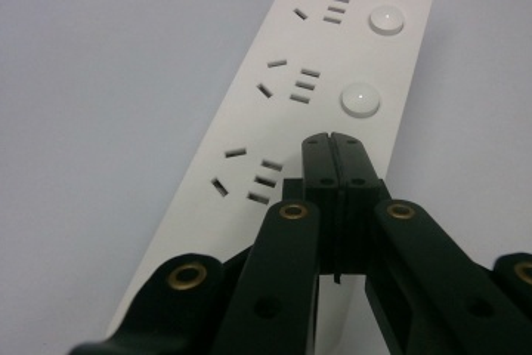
[request] What does the round white button measure across?
[reply] 1.5 cm
[request] From this vantage point, how far off is the power strip?
[reply] 11.6 cm
